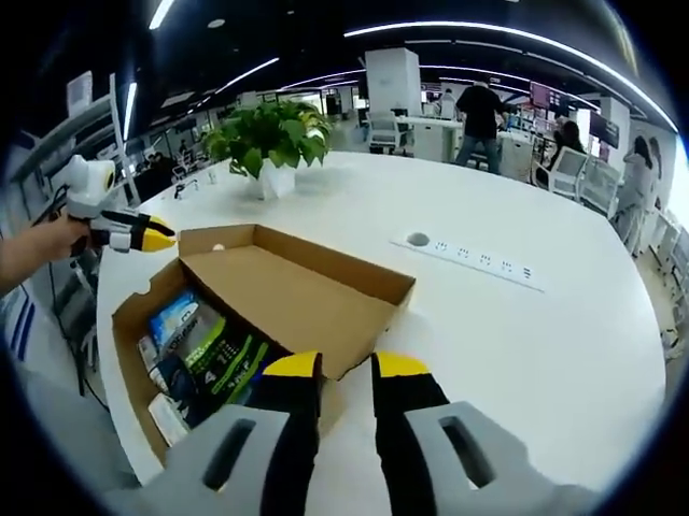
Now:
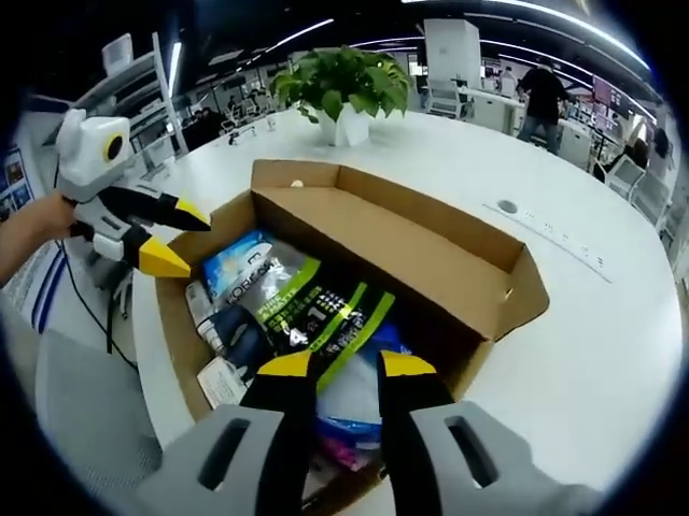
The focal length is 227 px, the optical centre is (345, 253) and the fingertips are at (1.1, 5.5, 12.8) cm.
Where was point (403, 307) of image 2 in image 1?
[274, 352]
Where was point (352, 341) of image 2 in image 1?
[242, 379]
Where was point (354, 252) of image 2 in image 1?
[240, 314]
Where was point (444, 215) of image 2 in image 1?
[339, 264]
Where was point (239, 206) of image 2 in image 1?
[170, 273]
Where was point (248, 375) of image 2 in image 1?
[182, 406]
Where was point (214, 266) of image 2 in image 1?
[159, 323]
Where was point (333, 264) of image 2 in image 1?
[233, 322]
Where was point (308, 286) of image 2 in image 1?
[218, 338]
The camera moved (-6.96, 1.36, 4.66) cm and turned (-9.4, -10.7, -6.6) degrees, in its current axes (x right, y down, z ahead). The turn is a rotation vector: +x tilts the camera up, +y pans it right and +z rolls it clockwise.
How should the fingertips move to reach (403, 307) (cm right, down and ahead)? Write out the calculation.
Same point in image 1: (274, 352)
Lens distortion: too large to triangulate
Depth by eye ≈ 14.6 cm
Right of the camera ≈ 3.9 cm
Down from the camera ≈ 3.6 cm
Offset = (right, down, depth) - fingertips = (3.9, 3.6, 14.6) - (1.1, 5.5, 12.8) = (2.8, -1.9, 1.8) cm
Is that point where the fingertips would close? no
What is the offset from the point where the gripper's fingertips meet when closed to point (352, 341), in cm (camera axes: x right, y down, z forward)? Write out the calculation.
Same point in image 1: (242, 379)
Lens distortion: too large to triangulate
Depth by eye ≈ 13.8 cm
Right of the camera ≈ 0.5 cm
Down from the camera ≈ 5.6 cm
Offset = (right, down, depth) - fingertips = (0.5, 5.6, 13.8) - (1.1, 5.5, 12.8) = (-0.6, 0.1, 1.0) cm
Is that point where the fingertips would close? maybe
